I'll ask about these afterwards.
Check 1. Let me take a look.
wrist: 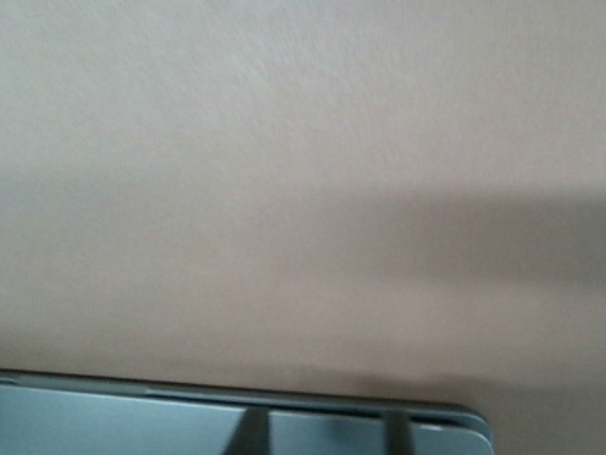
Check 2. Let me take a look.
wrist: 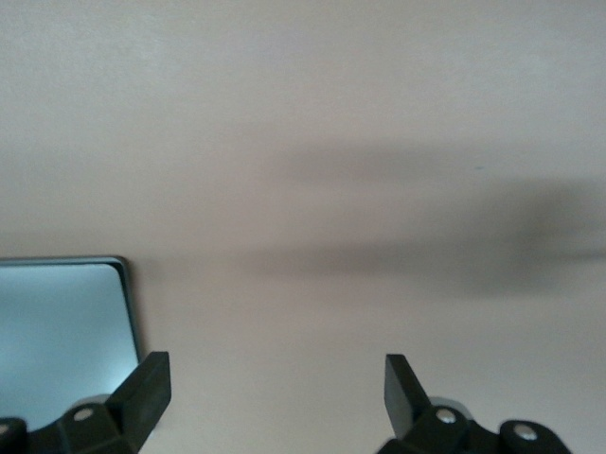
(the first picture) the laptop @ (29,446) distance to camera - 8.5 inches
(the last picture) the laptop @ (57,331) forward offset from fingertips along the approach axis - 7.0 inches
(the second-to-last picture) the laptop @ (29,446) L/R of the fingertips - Left
